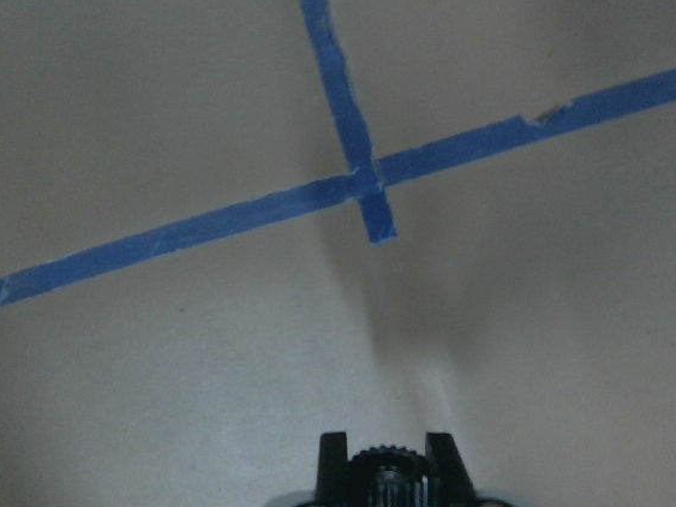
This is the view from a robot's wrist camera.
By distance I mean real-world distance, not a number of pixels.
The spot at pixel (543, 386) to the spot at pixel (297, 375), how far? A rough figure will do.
~0.09 metres
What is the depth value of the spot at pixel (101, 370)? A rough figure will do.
~0.21 metres
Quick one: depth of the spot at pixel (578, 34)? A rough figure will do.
~0.18 metres
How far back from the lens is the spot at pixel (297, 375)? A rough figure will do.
~0.20 metres
